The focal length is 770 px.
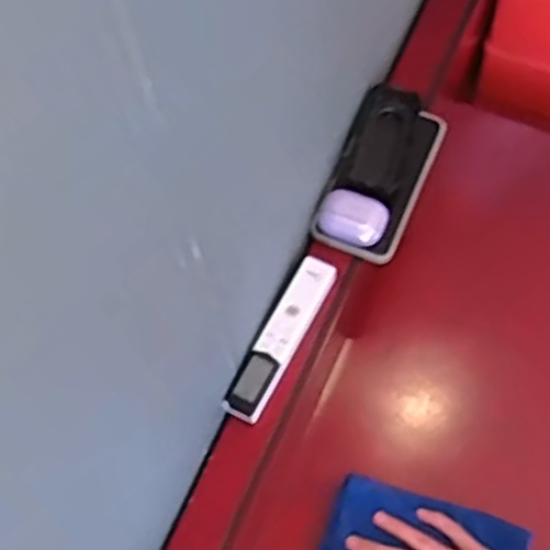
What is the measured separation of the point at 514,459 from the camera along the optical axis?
2.890 ft

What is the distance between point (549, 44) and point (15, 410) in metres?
0.749

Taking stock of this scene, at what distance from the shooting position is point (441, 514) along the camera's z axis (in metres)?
0.679

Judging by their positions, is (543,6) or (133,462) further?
(543,6)

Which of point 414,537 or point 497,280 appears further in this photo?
point 497,280

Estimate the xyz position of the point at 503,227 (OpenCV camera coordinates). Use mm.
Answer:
(265, -53, 882)

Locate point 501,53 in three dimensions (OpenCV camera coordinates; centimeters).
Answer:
(29.1, -28.1, 99.8)

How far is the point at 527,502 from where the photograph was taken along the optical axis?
2.857 ft

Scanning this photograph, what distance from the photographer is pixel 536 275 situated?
0.873 m

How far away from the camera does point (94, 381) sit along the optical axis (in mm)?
702

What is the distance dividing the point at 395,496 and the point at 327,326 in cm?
17.4

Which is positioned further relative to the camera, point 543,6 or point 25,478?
point 543,6

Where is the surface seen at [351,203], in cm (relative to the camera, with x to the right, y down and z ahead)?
(6.9, -6.1, 68.5)

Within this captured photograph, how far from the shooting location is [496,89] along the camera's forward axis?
103.9 centimetres

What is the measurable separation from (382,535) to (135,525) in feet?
0.730

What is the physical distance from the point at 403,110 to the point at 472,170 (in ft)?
0.555

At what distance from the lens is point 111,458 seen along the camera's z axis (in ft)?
2.269

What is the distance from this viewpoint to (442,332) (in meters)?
0.918

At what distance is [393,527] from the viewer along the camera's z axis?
671 millimetres

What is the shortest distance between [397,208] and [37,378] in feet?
1.184

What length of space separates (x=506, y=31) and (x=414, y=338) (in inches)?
15.69
